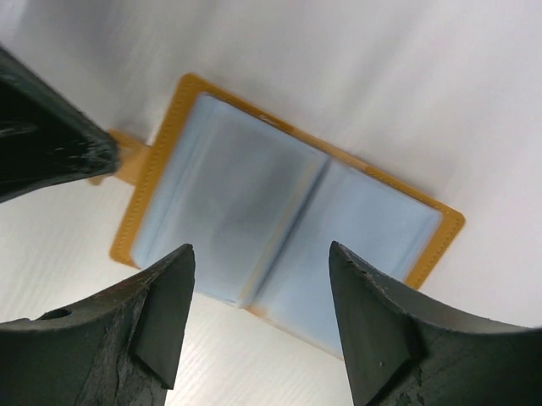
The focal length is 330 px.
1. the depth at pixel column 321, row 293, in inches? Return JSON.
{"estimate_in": 7.1}
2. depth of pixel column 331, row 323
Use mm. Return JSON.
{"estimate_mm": 185}
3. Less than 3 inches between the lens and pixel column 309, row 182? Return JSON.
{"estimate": false}
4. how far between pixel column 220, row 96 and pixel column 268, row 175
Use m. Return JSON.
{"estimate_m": 0.044}
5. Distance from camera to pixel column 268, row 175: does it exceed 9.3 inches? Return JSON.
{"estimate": false}
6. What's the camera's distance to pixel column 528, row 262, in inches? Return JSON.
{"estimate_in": 8.3}
